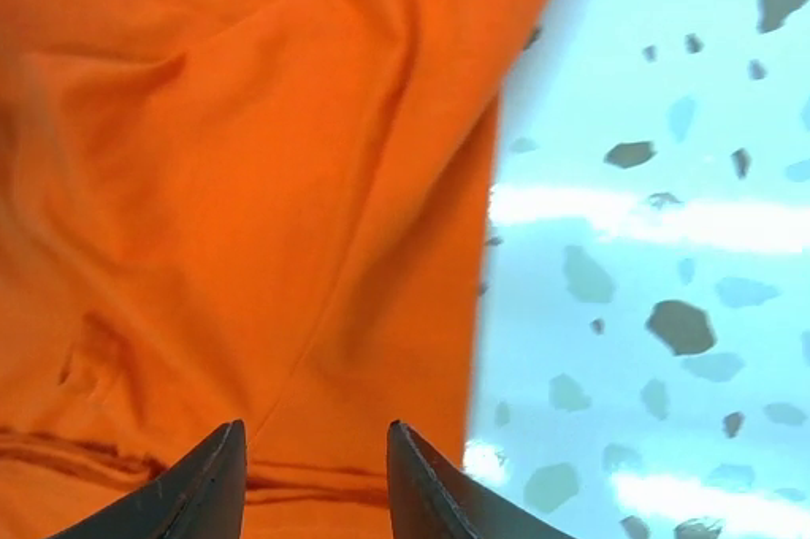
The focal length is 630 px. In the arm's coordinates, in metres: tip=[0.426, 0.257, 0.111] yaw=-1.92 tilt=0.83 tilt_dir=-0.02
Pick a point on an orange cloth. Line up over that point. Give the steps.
Orange cloth: pixel (224, 172)
Going straight down, the gripper lands at: (395, 389)
Error right in the image ~ -0.064 m
Error up in the image ~ 0.080 m
Image right, in the arm's axes = (cos(yaw), sin(yaw)) = (cos(-1.92), sin(-1.92)) = (-0.342, -0.940)
Image up, in the arm's axes = (-sin(yaw), cos(yaw)) = (0.940, -0.342)
Move = error right * image right + error up * image up = -0.064 * (-0.342, -0.940) + 0.080 * (0.940, -0.342) = (0.097, 0.033) m
Goal = tip + move = (0.426, 0.257) + (0.097, 0.033) = (0.523, 0.290) m
Length of the move = sqrt(0.097**2 + 0.033**2) = 0.102 m
Lined up before the move (within 0.02 m)? 0.102 >= 0.02, so no
